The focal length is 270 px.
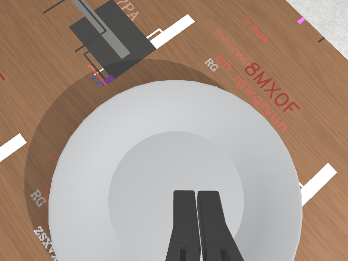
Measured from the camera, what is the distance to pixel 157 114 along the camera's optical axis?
303 mm

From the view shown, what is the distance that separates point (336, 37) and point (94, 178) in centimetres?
138.5

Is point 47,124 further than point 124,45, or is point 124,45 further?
point 124,45

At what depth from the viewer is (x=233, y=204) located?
11.44 inches

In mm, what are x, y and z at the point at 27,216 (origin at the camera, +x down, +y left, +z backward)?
(89, 153, -283)

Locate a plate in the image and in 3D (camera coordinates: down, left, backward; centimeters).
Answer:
[164, 156], at (2.9, 1.1, -29.9)

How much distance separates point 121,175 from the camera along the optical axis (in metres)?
0.29

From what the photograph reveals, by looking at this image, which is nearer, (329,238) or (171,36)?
(329,238)

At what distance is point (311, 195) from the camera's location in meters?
0.30

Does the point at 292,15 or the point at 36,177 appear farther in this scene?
the point at 292,15

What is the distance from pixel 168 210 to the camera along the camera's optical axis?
286 millimetres

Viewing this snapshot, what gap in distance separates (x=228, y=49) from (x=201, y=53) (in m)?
0.03

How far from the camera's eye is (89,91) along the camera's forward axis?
0.32m

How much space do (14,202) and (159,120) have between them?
0.18 metres

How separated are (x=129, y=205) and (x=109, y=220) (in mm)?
25

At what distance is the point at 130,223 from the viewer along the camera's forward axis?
28.2 centimetres

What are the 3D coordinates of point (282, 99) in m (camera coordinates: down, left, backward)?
(-0.037, -0.131, -0.326)

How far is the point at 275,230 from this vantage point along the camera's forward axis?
0.28 meters
